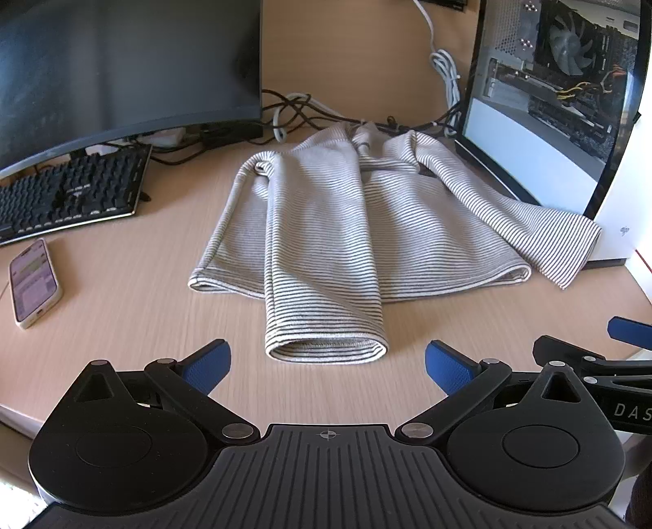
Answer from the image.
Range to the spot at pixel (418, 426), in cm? 6.2 cm or so.
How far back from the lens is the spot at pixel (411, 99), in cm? Around 52.2 cm.
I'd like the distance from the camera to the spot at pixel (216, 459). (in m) About 0.051 m.
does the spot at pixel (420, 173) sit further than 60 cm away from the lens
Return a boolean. False
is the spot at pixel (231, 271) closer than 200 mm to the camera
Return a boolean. False
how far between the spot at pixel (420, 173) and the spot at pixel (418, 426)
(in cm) The distance is about 38.6 cm.
